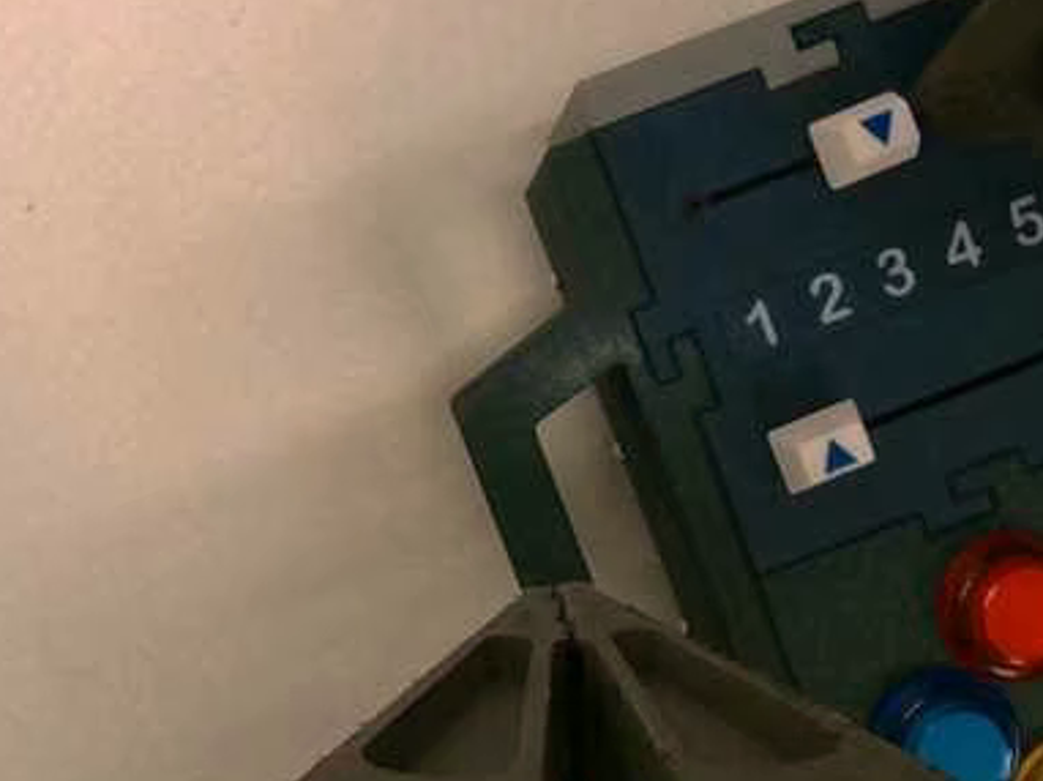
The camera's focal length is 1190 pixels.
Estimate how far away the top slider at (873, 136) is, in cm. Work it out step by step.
Physical span ≈ 2.1 cm
Opposite edges: (818, 159), (915, 120)
Apparent span = √((915 − 818)² + (159 − 120)²) = 105 px
Distance = focal length × physical span / apparent span = 1190 × 2.1 / 105 = 23.8 cm
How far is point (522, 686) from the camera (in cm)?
10.8
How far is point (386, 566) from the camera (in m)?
0.336
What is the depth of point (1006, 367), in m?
0.249
